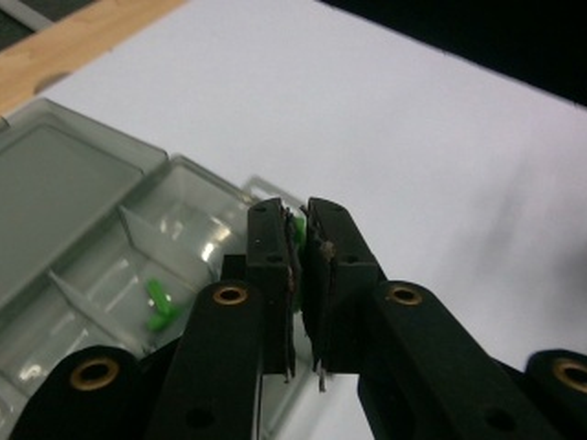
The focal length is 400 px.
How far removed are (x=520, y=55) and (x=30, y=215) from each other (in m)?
0.489

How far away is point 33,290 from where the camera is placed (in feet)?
0.603

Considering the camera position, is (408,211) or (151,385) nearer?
(151,385)

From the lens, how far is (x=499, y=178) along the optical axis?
321 mm

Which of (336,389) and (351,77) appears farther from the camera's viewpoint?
(351,77)

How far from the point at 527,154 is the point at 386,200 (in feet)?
0.454

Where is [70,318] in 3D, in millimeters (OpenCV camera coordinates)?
(-123, 54, 208)

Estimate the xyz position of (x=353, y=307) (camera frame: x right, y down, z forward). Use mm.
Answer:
(12, 17, 81)

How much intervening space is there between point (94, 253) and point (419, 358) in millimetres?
213

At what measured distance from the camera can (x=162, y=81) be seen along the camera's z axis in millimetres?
329

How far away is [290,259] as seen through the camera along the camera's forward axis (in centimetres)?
8.9

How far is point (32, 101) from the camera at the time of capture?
0.915ft

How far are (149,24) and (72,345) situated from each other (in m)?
0.338

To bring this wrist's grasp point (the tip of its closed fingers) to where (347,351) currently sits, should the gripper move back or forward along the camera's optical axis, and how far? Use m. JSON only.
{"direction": "back", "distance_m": 0.031}

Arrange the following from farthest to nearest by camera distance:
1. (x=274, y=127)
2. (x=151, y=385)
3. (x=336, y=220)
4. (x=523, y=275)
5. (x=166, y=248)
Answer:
(x=274, y=127)
(x=523, y=275)
(x=166, y=248)
(x=336, y=220)
(x=151, y=385)

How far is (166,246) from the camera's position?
210 millimetres

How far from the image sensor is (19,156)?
10.11 inches

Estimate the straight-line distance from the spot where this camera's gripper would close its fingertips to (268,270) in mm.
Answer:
33

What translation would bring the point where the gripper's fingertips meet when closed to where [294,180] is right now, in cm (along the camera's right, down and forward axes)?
(0.1, -3.6, 17.6)

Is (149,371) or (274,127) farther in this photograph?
(274,127)

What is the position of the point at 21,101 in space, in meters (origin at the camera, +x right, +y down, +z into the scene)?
(-0.234, -0.102, 0.320)

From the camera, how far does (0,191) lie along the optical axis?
23.9cm

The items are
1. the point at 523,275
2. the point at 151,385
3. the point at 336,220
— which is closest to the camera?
the point at 151,385

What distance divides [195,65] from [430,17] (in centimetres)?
28.0

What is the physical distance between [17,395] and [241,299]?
0.148 meters

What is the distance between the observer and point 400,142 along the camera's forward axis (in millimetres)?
328

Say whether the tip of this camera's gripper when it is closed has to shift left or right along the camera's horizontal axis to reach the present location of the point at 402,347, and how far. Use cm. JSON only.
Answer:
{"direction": "right", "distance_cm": 1.7}
